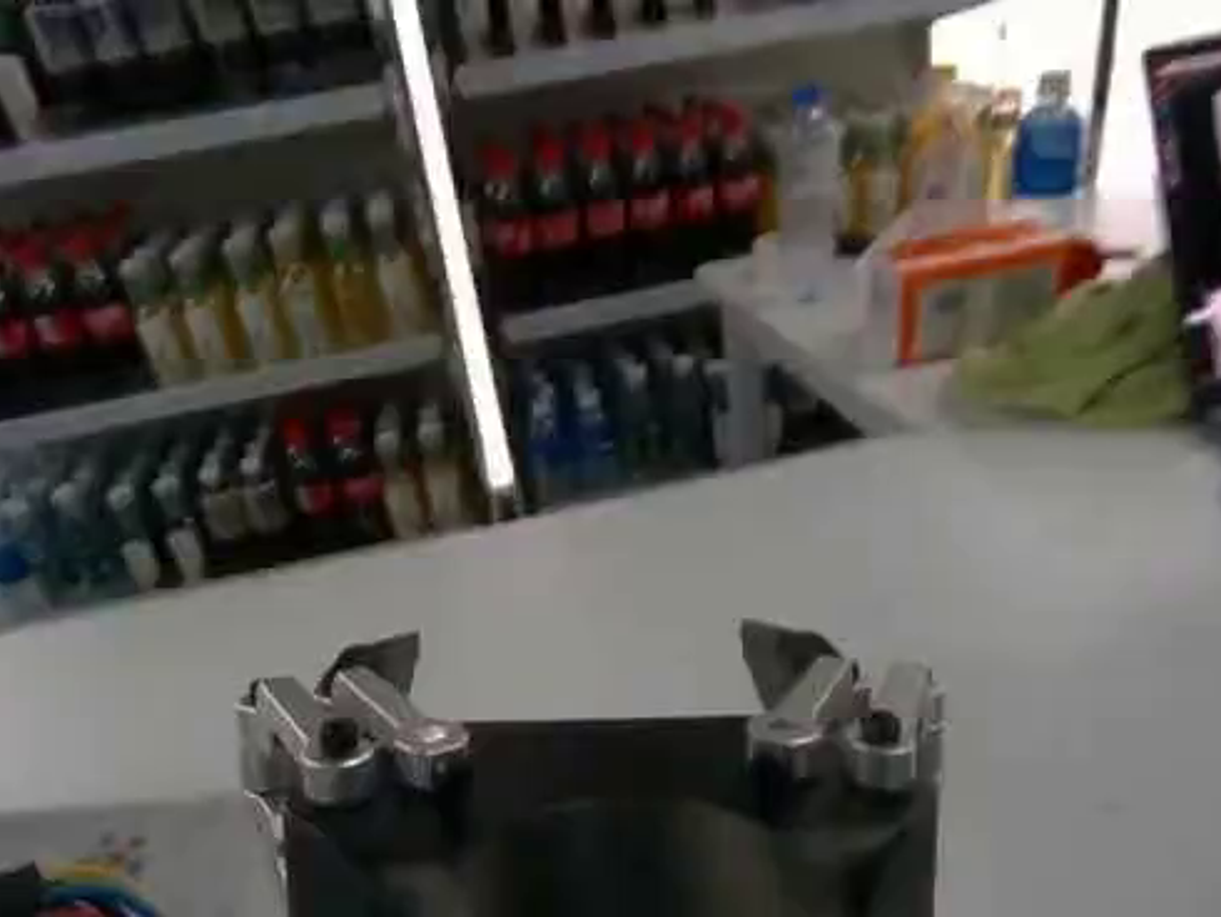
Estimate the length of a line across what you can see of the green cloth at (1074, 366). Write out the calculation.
Actual size ~ 9.3 cm
Endpoints: (1054, 306), (1094, 425)
Size in the image = sqrt((1094 - 1054)**2 + (425 - 306)**2) = 126 px
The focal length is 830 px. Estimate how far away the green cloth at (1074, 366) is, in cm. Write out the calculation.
Depth = focal length * actual size / size in the image = 830 * 9.3 / 126 = 61.3 cm
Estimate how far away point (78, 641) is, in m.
0.54
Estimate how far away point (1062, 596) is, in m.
0.43
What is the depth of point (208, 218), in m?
1.46
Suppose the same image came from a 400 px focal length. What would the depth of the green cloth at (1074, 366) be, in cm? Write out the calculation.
Depth = focal length * actual size / size in the image = 400 * 9.3 / 126 = 29.5 cm
